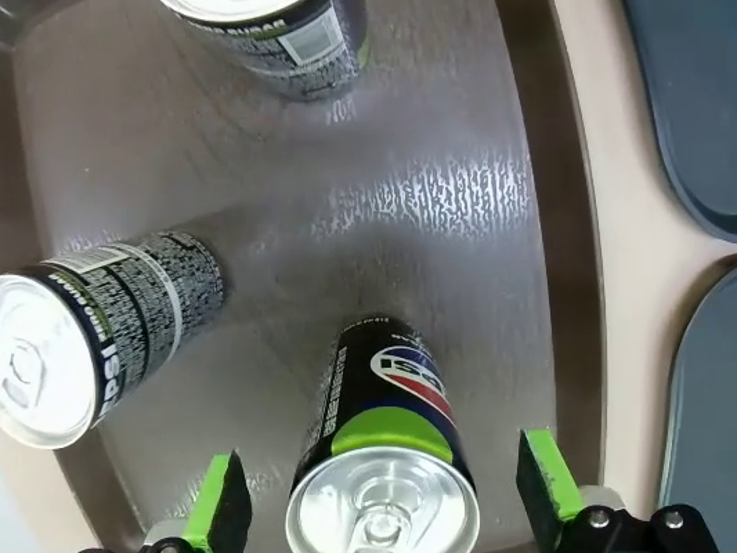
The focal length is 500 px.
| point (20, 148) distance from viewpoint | 0.21 m |
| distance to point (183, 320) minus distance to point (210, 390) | -0.07 m |
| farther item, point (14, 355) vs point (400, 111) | Point (400, 111) |
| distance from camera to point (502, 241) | 0.22 m |
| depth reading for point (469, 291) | 0.23 m |
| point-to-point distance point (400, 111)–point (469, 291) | 0.09 m |
